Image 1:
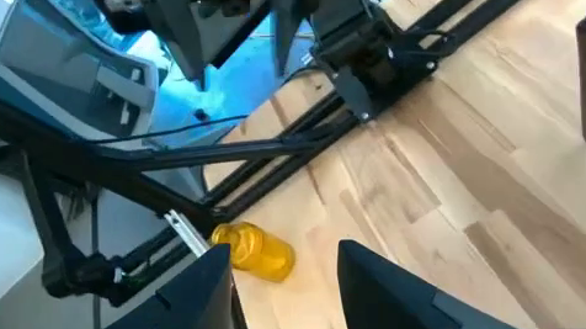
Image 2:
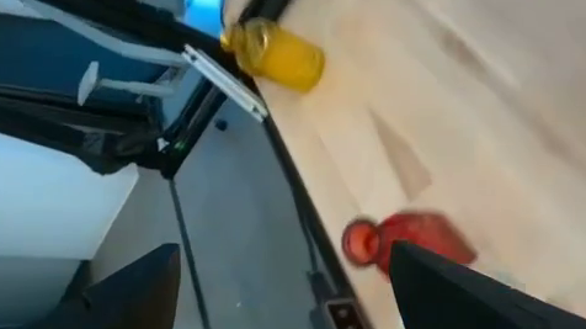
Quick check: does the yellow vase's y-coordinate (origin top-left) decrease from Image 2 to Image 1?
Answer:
no
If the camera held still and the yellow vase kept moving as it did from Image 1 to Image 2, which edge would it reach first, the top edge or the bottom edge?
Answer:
the top edge
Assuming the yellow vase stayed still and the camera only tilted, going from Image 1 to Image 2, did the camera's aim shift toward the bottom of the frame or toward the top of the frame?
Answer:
toward the bottom of the frame
